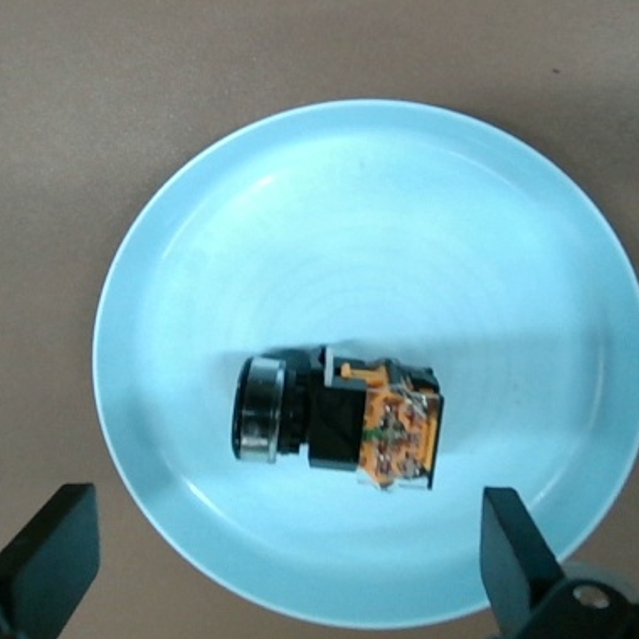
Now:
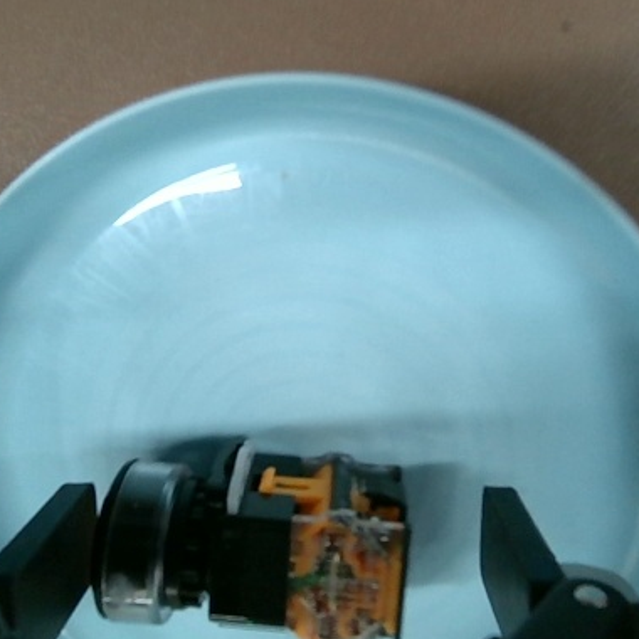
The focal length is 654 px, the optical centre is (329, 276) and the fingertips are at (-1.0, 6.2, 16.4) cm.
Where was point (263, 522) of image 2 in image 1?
[347, 392]
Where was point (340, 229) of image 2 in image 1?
[397, 202]
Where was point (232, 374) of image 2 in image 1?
[318, 300]
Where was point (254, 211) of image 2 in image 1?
[339, 188]
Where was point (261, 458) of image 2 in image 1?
[338, 359]
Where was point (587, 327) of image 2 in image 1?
[564, 275]
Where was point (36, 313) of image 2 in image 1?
[180, 257]
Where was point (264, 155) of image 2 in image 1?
[348, 150]
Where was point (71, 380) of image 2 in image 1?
[203, 304]
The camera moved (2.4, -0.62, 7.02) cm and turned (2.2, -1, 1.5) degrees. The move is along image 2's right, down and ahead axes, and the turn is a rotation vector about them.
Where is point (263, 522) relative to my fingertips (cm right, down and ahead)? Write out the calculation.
Match in image 1: (347, 392)
Lens distortion: small
Without the rotation = (347, 392) rotated by (-2.2, 1, -1.5) degrees = (362, 418)
Disparity in y = 418 - 522 = -104 px
Pixels from centre = 418 - 276 = 142 px
Depth = (focal length · move down - pixels from centre · move ahead) / disparity = (654 · (-0.62) - 142 · 7.02) / (-104) = (-405.48 - 996.84) / (-104) = -1402.32 / (-104) = 13.5 cm
Right of the camera = (x - centre x) · depth / focal length = (263 - 329) · 13.5 / 654 = -1.4 cm
Down from the camera = (y - centre y) · depth / focal length = (522 - 276) · 13.5 / 654 = 5.1 cm
From the fingertips = (right, down, depth) - fingertips = (-1.4, 5.1, 13.5) - (-1.0, 6.2, 16.4) = (-0.4, -1.1, -2.9) cm
Between the fingers? maybe
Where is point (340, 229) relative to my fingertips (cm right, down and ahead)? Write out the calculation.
Match in image 1: (397, 202)
Lens distortion: small
Without the rotation = (397, 202) rotated by (-2.2, 1, -1.5) degrees = (407, 225)
Disparity in x = 407 - 340 = 67 px
Pixels from centre = 407 - 329 = 78 px
Depth = (focal length · move right - pixels from centre · move ahead) / disparity = (654 · 2.4 - 78 · 7.02) / 67 = (1569.6 - 547.56) / 67 = 1022.04 / 67 = 15.3 cm
Right of the camera = (x - centre x) · depth / focal length = (340 - 329) · 15.3 / 654 = 0.3 cm
Down from the camera = (y - centre y) · depth / focal length = (229 - 276) · 15.3 / 654 = -1.1 cm
From the fingertips = (right, down, depth) - fingertips = (0.3, -1.1, 15.3) - (-1.0, 6.2, 16.4) = (1.3, -7.3, -1.1) cm
Between the fingers? no
